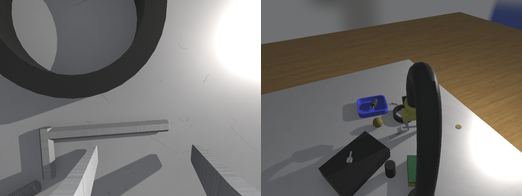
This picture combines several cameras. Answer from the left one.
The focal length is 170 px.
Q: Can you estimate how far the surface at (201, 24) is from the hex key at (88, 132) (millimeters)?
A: 104 mm
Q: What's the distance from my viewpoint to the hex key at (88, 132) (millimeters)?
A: 107 mm
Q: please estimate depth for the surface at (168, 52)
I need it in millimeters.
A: 118 mm
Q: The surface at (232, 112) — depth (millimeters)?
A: 127 mm
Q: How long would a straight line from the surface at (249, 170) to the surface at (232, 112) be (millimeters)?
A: 48 mm
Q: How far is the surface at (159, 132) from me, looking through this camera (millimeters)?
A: 121 mm
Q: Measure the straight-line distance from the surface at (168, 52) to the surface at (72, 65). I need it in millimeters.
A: 64 mm
